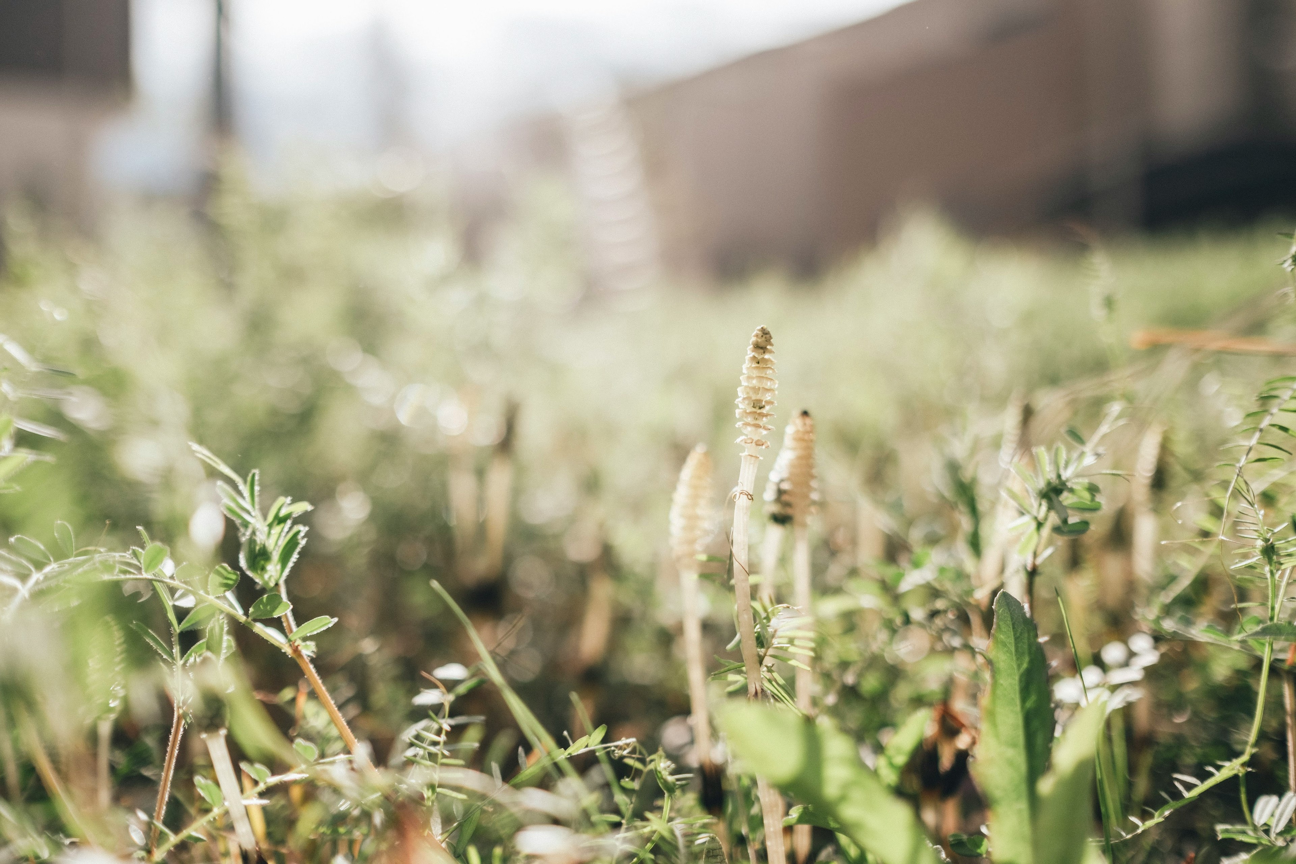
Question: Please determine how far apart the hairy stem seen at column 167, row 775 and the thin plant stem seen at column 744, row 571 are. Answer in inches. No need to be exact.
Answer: 5 inches

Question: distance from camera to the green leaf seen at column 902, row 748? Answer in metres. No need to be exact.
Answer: 0.26 metres

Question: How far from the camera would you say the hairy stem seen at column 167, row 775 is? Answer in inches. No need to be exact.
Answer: 9 inches

